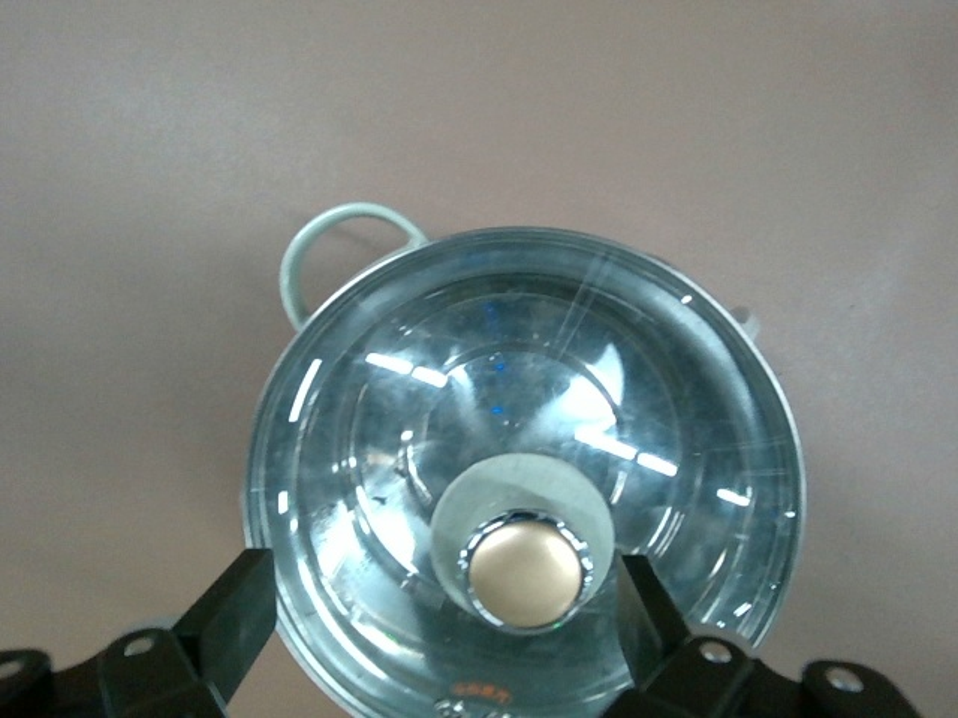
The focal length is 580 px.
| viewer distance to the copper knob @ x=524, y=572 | 19.0 cm |
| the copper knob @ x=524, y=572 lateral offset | Right 2.4 cm |
